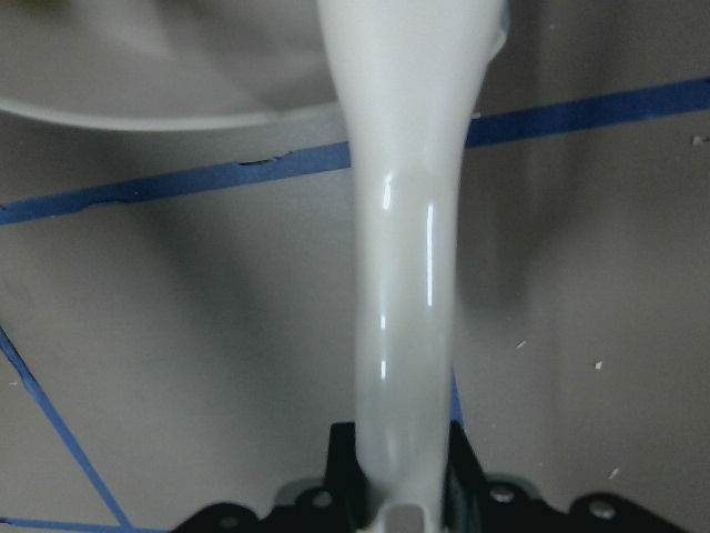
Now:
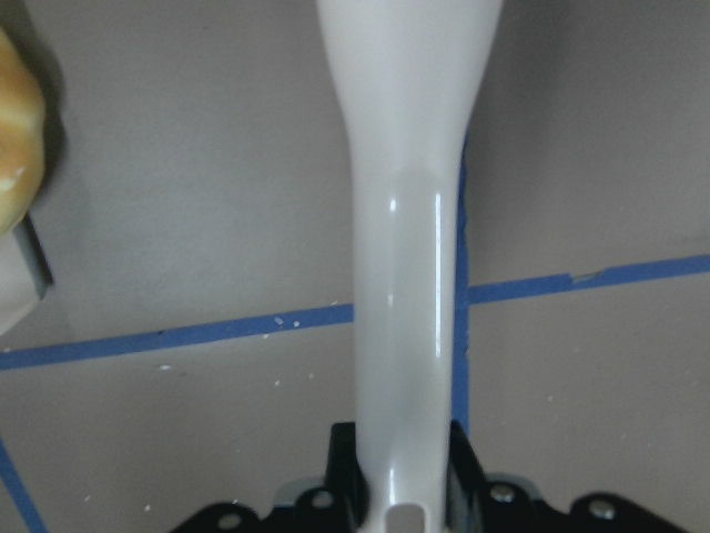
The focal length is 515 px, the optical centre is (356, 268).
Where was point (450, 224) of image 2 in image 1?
moved
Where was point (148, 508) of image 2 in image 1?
[595, 368]
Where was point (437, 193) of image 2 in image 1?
moved
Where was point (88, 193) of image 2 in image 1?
out of view
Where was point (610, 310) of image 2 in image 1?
out of view
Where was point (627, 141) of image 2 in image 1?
out of view
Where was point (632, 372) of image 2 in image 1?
out of view
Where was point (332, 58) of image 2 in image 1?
moved
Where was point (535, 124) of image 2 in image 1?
out of view
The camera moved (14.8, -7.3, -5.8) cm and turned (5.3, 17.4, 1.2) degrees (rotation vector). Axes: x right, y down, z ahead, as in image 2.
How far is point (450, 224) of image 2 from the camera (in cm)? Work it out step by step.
Same point in image 1: it moved, so can't triangulate
Depth ≈ 11.6 cm
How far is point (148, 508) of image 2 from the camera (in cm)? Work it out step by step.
Same point in image 1: (595, 368)
Lens distortion: small
Corrected for the turn = (595, 368) rotated by (-5.3, -17.4, -1.2) degrees = (429, 405)
Shift in x = 429 - 148 = 281 px
Pixels from centre = 429 - 356 = 73 px
Depth = (focal length × move right - pixels from centre × move ahead) / shift = (515 × 14.8 - 73 × (-5.8)) / 281 = (7622 - (-423.4)) / 281 = 8045.4 / 281 = 28.6 cm
